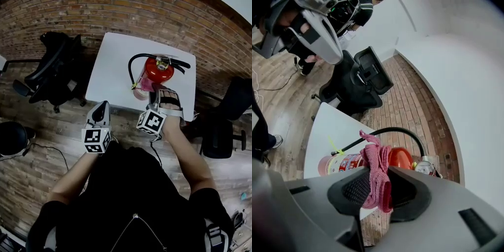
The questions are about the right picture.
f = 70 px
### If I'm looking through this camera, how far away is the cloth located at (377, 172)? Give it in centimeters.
9.2 cm or so.

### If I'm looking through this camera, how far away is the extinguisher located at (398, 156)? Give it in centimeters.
13.4 cm or so.

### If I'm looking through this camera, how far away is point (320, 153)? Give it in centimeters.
32.4 cm or so.

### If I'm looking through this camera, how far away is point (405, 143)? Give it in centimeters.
63.6 cm or so.

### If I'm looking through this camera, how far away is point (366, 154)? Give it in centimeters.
10.3 cm or so.

